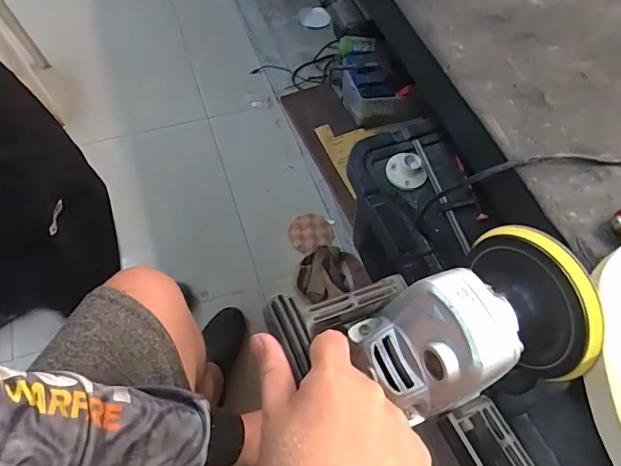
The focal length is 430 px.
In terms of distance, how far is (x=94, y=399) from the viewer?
39.6 cm

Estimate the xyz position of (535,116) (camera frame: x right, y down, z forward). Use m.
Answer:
(0.227, -0.117, 0.438)

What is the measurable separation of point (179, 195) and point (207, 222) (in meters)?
0.122

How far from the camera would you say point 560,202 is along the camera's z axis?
389 mm

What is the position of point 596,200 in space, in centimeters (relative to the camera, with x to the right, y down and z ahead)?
(25.6, -2.9, 39.0)

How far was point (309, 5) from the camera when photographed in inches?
68.12

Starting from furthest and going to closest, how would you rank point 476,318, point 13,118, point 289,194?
point 289,194 > point 13,118 > point 476,318

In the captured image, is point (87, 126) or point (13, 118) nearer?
point (13, 118)

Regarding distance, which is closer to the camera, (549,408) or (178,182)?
(549,408)

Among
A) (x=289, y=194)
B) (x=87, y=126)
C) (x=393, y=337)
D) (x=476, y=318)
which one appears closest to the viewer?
(x=476, y=318)

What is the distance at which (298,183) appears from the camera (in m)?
1.295

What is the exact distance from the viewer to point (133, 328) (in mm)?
493

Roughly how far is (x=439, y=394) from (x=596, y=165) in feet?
0.903

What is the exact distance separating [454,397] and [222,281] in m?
1.166

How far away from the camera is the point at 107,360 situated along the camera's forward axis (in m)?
0.473

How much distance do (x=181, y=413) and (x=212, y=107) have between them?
4.146ft

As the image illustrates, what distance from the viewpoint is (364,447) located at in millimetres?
237

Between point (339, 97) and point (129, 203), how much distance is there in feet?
2.482

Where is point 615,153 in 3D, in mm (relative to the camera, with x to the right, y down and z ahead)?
(294, -77, 419)

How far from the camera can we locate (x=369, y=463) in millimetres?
233

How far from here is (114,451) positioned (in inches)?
15.37

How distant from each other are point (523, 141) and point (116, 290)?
475 millimetres

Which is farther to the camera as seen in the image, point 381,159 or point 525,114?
point 381,159
